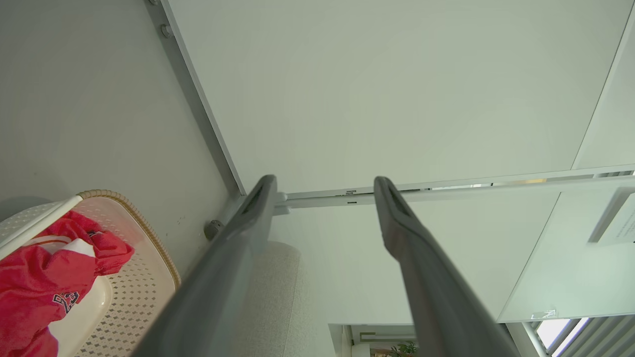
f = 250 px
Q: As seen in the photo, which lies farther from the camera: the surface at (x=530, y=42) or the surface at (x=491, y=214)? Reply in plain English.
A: It would be the surface at (x=491, y=214).
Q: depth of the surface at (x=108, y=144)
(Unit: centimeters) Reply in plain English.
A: Somewhere near 54.6 centimetres.
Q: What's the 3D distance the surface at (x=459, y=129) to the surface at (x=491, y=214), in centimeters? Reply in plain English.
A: ~39.3 centimetres
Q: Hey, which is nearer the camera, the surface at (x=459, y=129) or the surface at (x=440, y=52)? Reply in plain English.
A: The surface at (x=440, y=52), it seems.
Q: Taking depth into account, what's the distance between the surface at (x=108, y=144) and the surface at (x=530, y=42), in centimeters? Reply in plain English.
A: Roughly 109.0 centimetres.
